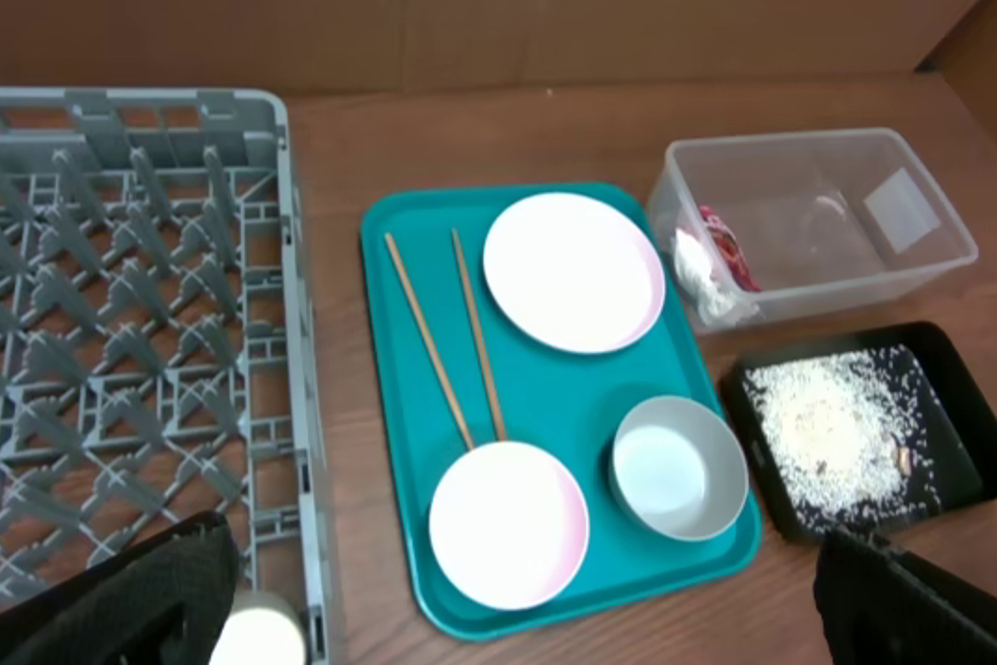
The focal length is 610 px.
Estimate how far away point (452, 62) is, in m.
0.669
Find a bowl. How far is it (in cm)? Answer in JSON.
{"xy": [678, 460], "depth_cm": 53.9}
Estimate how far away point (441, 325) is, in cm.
55.7
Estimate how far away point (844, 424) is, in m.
0.608
